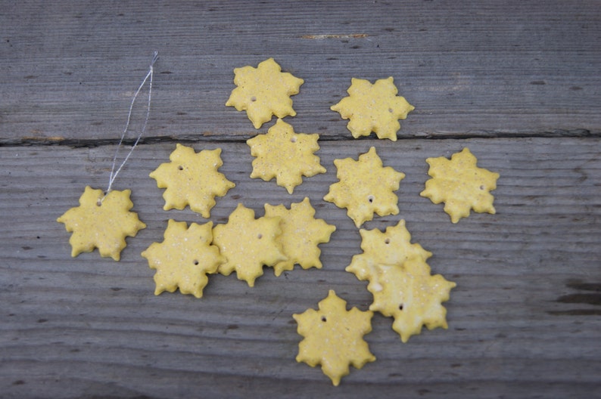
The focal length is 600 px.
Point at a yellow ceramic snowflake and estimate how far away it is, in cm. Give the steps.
Position in the image: (334, 337)
Endpoints: (323, 299), (345, 375)
Apparent size = √((345 - 323)² + (375 - 299)²) = 79 px
True size ≈ 4.9 cm
Depth = focal length · true size / apparent size = 600 · 4.9 / 79 = 37.2 cm
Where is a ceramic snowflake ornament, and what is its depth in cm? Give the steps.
Position in the image: (101, 222)
Endpoints: (66, 230), (135, 212)
Apparent size = √((135 - 66)² + (230 - 212)²) = 71 px
True size ≈ 4.7 cm
Depth = focal length · true size / apparent size = 600 · 4.7 / 71 = 39.7 cm
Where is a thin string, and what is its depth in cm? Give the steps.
Position in the image: (127, 125)
Endpoints: (101, 201), (157, 51)
Apparent size = √((157 - 101)² + (201 - 51)²) = 160 px
True size ≈ 11.2 cm
Depth = focal length · true size / apparent size = 600 · 11.2 / 160 = 42.0 cm
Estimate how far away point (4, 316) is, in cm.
39.1
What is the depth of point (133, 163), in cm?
42.4
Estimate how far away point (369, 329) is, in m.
0.374
